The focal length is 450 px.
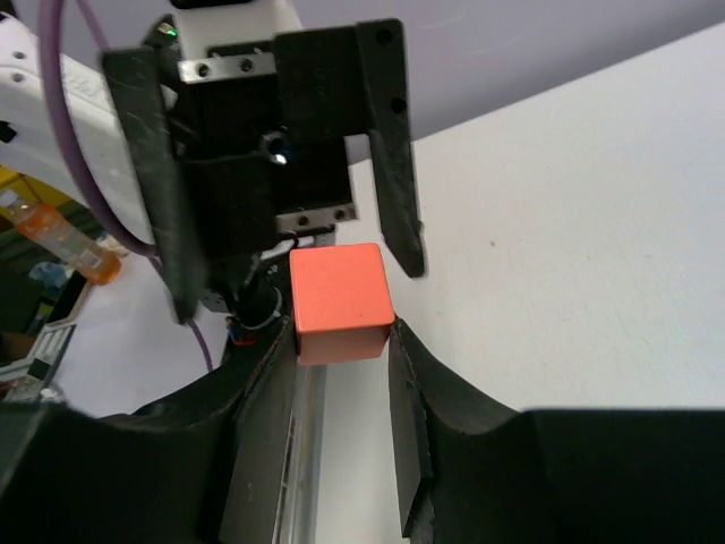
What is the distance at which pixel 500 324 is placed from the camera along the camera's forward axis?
1.455 ft

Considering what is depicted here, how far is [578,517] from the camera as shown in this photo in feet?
0.097

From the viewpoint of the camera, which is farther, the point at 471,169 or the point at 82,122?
the point at 471,169

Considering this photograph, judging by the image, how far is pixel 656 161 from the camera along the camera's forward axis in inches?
18.72

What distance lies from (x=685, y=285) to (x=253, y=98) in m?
0.390

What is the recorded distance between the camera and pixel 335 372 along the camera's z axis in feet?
1.633

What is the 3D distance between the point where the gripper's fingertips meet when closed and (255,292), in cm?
39.5

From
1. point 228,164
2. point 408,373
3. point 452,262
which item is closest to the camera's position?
point 408,373

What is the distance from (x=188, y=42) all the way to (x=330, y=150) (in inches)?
3.25

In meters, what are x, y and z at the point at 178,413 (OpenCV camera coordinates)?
(-0.029, 0.021, 0.070)

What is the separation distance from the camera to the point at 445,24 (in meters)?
0.601

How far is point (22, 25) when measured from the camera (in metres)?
0.328

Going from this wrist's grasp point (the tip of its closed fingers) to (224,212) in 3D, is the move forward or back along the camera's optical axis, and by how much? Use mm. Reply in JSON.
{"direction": "forward", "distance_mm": 70}

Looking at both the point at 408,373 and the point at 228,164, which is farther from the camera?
the point at 228,164

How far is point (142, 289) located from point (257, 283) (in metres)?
0.375

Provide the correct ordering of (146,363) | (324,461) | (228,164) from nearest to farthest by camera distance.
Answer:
(228,164)
(324,461)
(146,363)

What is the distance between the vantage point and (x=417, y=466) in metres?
0.077

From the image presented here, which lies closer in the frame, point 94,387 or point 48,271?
point 94,387

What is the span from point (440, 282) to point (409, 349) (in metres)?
0.404

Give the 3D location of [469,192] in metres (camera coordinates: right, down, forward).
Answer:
(0.138, -0.112, 0.575)

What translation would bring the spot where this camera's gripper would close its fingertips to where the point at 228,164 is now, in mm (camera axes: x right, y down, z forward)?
(-59, -71, 64)

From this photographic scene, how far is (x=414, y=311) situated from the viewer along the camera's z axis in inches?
19.73

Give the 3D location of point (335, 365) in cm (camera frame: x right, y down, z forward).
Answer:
(-3.1, 9.8, 50.3)

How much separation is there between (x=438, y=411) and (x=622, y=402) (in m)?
0.352

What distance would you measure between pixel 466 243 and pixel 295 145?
1.112 ft

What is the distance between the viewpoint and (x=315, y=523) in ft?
1.331

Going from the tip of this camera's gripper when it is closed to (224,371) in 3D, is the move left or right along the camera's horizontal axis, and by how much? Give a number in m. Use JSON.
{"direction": "left", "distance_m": 0.024}
